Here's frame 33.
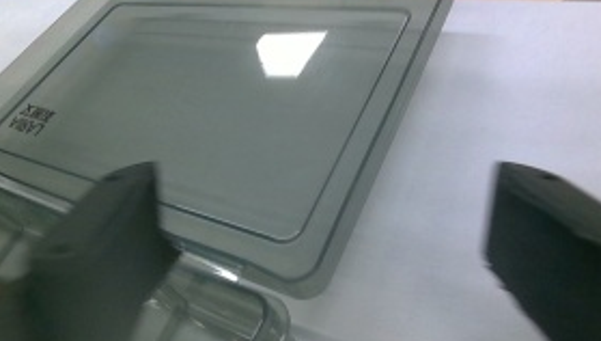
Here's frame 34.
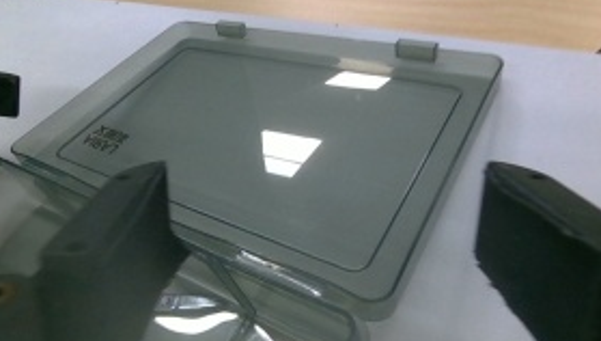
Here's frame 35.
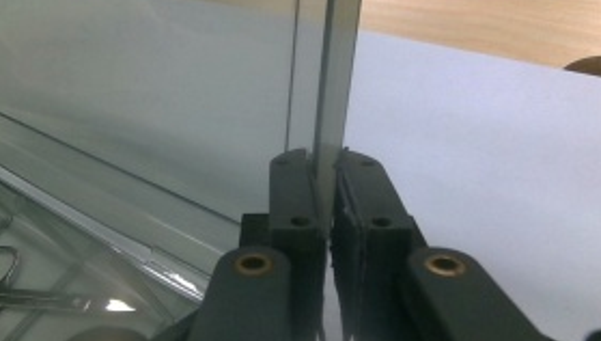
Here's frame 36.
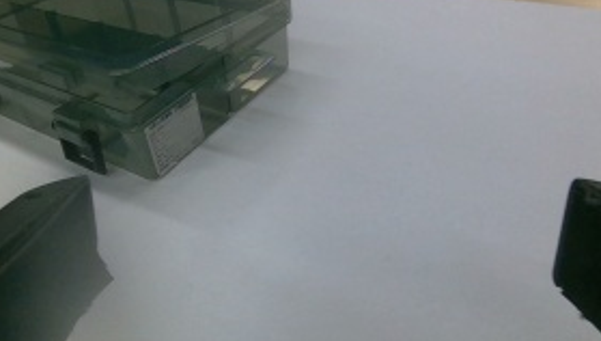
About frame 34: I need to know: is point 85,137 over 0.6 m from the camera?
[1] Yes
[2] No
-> 2
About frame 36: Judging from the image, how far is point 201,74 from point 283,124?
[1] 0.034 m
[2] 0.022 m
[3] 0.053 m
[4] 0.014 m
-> 3
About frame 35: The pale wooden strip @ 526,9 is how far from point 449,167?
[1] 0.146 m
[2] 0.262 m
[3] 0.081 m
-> 1
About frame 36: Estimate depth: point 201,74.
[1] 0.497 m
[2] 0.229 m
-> 2
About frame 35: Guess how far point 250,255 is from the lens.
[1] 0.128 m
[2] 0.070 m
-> 2
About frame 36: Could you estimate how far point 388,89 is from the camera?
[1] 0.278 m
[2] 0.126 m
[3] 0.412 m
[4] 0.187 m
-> 1
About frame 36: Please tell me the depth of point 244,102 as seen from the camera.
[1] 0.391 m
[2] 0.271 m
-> 2
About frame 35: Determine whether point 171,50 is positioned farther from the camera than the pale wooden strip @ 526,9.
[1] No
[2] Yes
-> 1
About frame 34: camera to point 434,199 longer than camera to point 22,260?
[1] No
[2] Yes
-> 1
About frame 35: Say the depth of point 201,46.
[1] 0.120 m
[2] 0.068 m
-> 1
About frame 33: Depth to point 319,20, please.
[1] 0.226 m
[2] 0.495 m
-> 1
